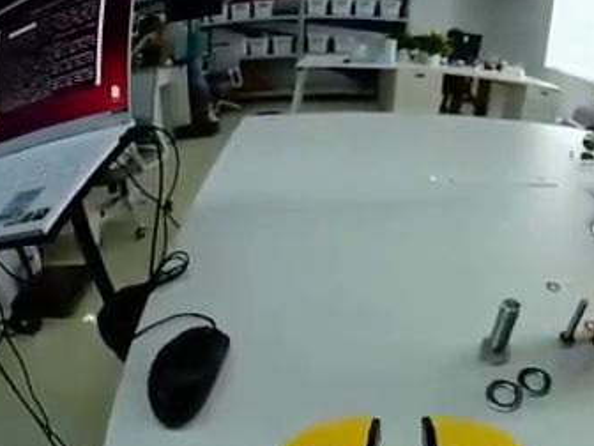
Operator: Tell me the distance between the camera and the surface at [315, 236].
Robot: 0.54 meters
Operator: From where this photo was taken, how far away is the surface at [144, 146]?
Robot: 2.33 meters
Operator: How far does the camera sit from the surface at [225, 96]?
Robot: 5.06 meters
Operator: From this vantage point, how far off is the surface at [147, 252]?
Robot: 1.96 meters
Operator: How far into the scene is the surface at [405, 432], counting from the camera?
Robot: 0.26 meters
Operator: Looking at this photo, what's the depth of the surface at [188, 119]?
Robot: 4.07 meters
